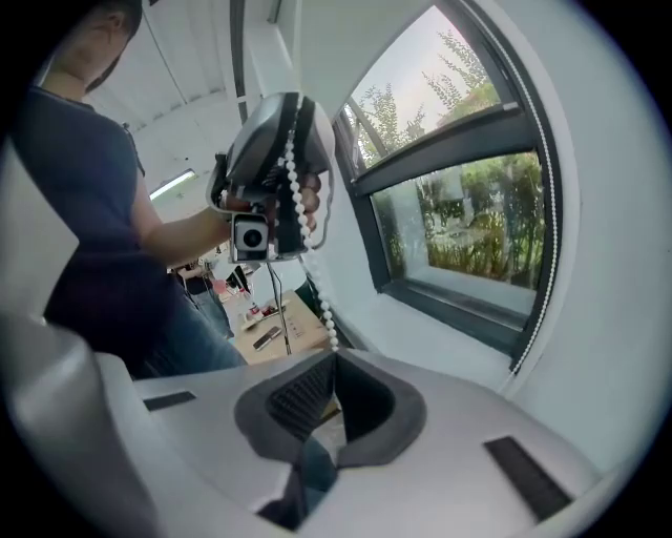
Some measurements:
The spot at (439,149) — depth?
1. 53.3 cm 2. 32.5 cm
Answer: 2. 32.5 cm
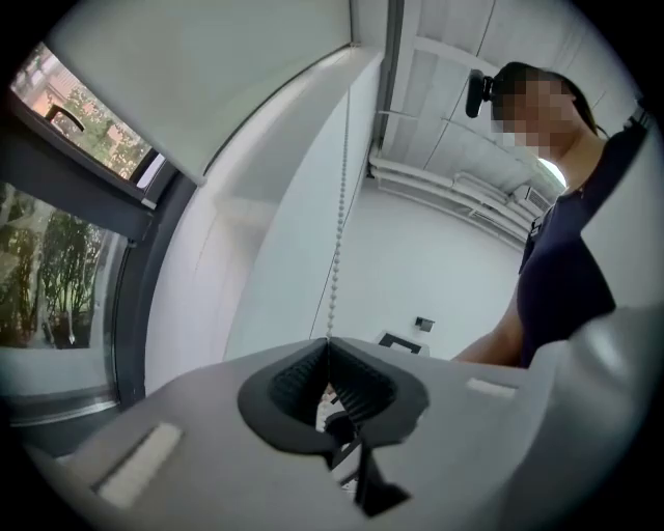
The spot at (369,206) — depth?
1. 343.4 cm 2. 189.7 cm
Answer: 2. 189.7 cm
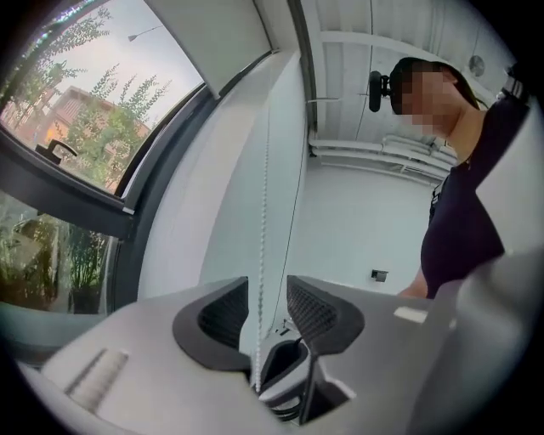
The spot at (338,181) — depth?
1. 377.4 cm 2. 174.9 cm 3. 81.0 cm
Answer: 2. 174.9 cm
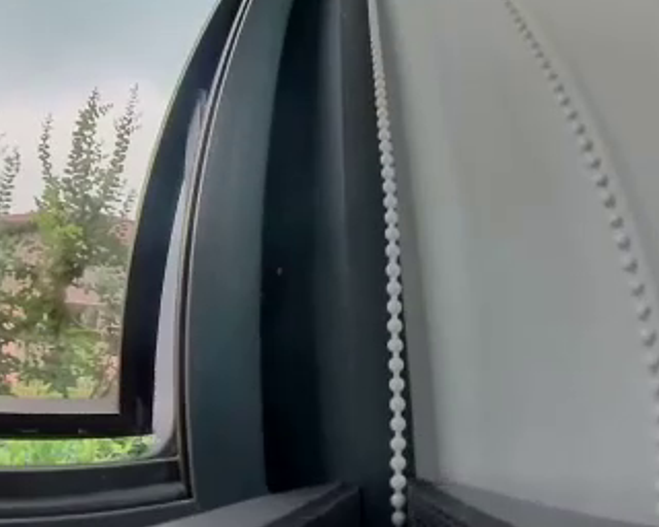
The spot at (633,311) — depth?
1. 7.5 cm 2. 4.2 cm
Answer: 1. 7.5 cm
